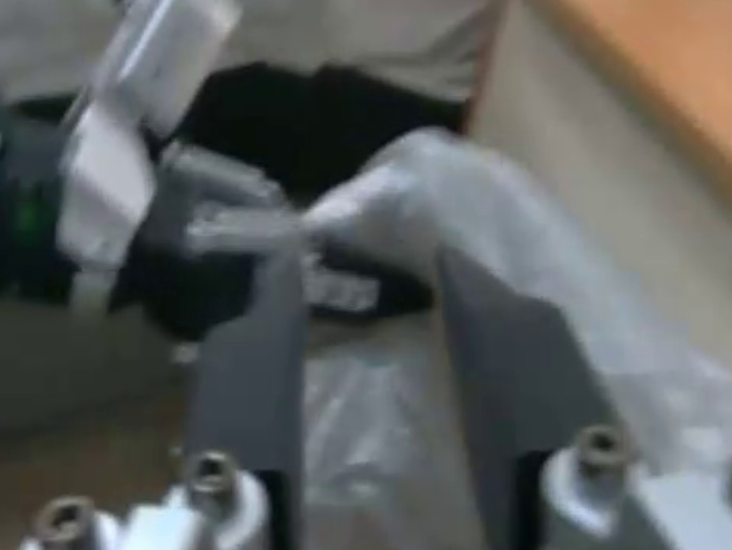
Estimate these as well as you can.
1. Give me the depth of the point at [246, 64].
Roughly 585 millimetres from the viewpoint.
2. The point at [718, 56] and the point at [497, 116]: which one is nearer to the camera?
The point at [718, 56], by the look of it.
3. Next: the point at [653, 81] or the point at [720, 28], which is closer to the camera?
The point at [653, 81] is in front.
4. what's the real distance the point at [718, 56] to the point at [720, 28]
They're about 42 millimetres apart.
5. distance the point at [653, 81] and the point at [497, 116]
Approximately 171 millimetres.
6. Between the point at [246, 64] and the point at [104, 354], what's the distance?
Roughly 280 millimetres.
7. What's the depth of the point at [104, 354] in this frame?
About 723 millimetres from the camera.
